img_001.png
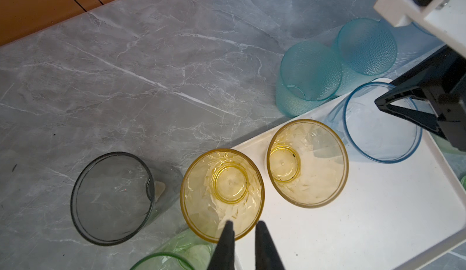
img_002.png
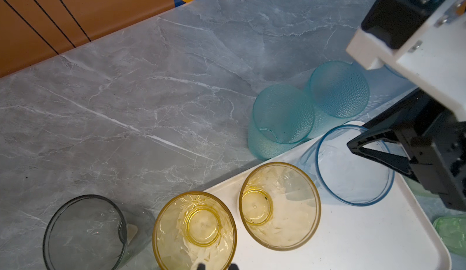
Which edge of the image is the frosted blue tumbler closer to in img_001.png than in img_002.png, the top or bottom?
top
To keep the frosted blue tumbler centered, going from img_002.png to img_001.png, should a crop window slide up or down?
up
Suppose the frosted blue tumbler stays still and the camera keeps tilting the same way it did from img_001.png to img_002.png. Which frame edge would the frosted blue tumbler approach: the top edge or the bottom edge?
the bottom edge
